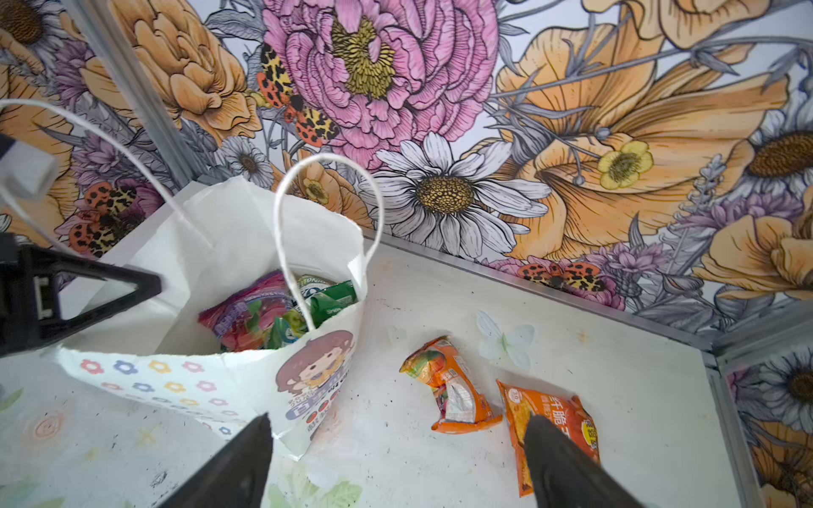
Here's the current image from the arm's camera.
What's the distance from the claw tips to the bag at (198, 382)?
19.1 centimetres
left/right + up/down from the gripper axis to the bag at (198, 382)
14.7 centimetres to the left and 7.8 centimetres down
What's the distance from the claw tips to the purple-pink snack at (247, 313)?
28.0 centimetres
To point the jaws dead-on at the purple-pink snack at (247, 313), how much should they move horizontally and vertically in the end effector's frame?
16.6 centimetres to the left and 9.7 centimetres down
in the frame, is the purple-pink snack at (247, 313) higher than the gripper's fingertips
yes
